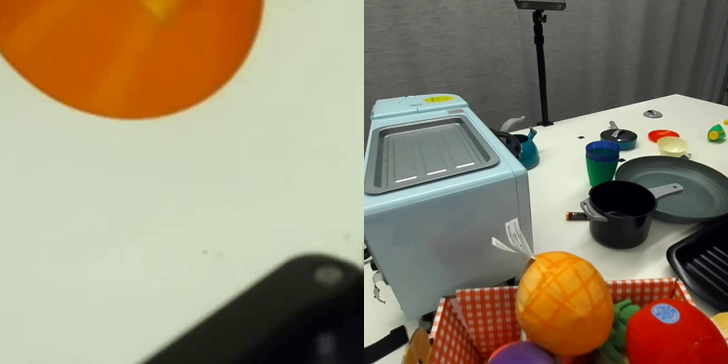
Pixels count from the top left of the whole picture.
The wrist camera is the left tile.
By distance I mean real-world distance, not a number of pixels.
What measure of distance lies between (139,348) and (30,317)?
5.1cm

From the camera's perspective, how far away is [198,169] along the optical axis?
339mm

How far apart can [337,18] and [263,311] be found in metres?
0.201

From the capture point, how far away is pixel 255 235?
0.352 m

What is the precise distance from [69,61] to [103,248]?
139 mm

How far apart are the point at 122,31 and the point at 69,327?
0.597 feet

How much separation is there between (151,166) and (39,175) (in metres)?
0.047

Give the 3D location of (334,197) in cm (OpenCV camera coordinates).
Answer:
(6.3, 0.7, 33.6)

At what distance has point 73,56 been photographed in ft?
0.809

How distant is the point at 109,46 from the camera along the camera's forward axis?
251 millimetres

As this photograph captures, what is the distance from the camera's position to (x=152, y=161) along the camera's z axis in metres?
0.340

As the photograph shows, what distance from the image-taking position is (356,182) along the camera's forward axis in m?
0.330

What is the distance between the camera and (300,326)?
4.30 inches

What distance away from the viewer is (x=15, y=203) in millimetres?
362

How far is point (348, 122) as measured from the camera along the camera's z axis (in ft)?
1.037

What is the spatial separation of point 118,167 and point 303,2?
10.4cm

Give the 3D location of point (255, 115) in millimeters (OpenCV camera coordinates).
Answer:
(29, -26, 321)

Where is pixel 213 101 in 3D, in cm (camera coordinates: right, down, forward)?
(1.2, -3.1, 32.0)
